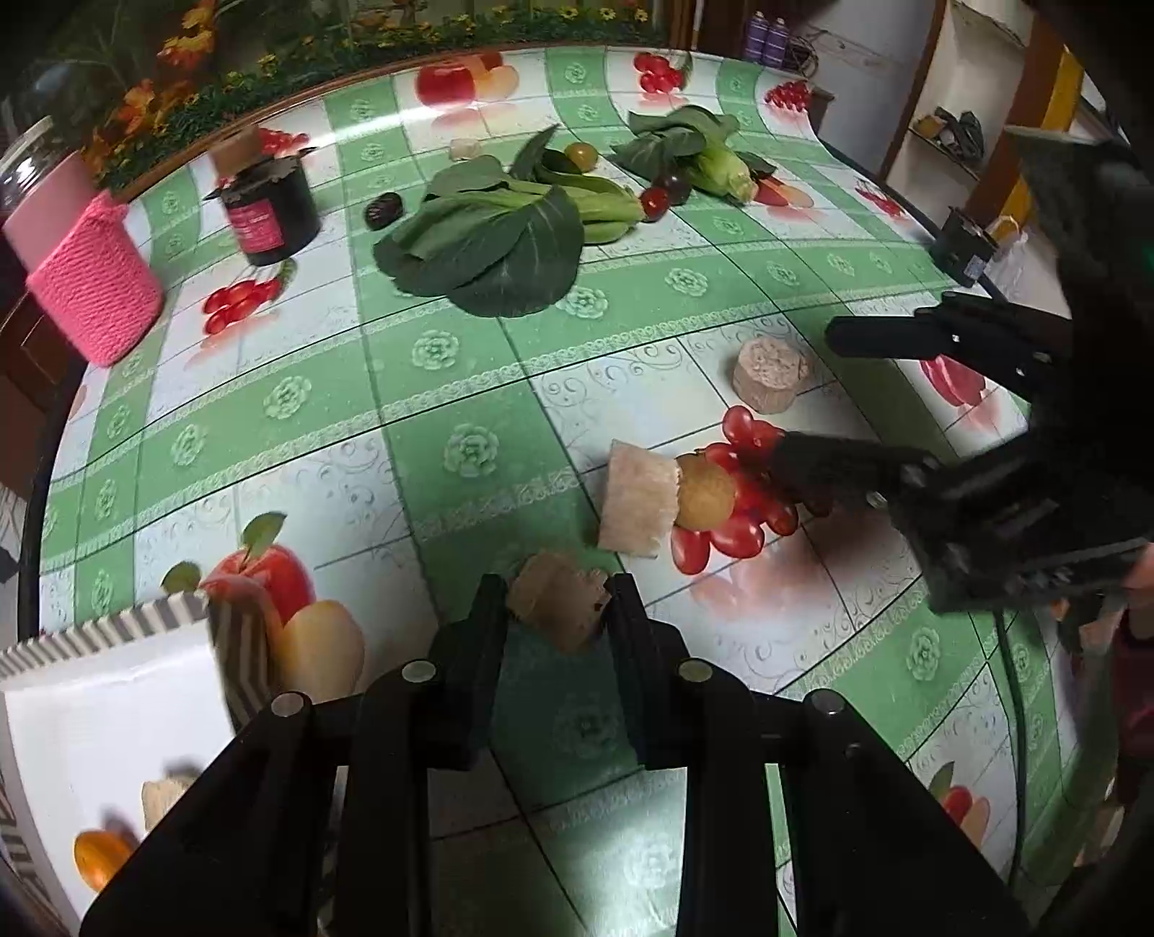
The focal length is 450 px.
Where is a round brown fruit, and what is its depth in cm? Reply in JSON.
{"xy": [707, 492], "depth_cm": 12.5}
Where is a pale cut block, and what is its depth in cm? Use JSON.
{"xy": [639, 512], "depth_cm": 11.9}
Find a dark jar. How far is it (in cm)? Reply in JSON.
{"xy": [266, 197], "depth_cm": 17.6}
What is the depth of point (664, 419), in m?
0.162
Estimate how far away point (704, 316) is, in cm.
18.9
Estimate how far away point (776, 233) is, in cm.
23.8
